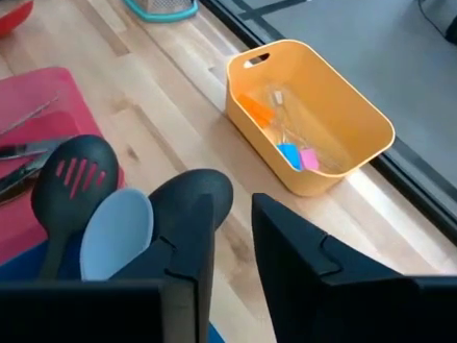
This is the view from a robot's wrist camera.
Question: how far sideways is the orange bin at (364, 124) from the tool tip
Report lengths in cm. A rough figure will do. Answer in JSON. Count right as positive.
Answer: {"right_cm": 19}

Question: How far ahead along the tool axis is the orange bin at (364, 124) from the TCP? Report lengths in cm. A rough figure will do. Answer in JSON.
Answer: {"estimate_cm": 33}

